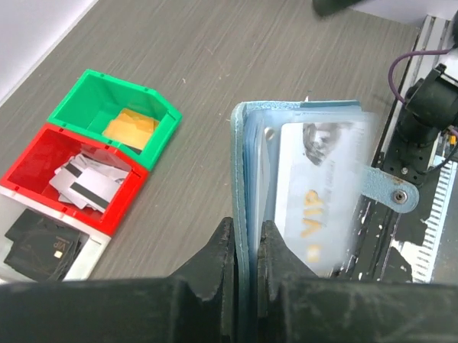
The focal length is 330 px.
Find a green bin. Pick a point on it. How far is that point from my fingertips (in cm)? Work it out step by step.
Where the fingertips would meet: pixel (245, 225), depth ≈ 14.9 cm
Green bin: pixel (101, 95), depth ≈ 60.4 cm
Forward = object depth - fingertip depth = 60.4 - 14.9 = 45.5 cm
Right of the fingertips ≈ -27.2 cm
Down from the fingertips ≈ -18.4 cm
Straight-line distance = √(forward² + right² + down²) = √(45.5² + (-27.2)² + (-18.4)²) = 56.1 cm
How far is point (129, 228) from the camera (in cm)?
53.7
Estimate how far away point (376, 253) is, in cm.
50.8
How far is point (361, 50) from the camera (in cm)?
67.7
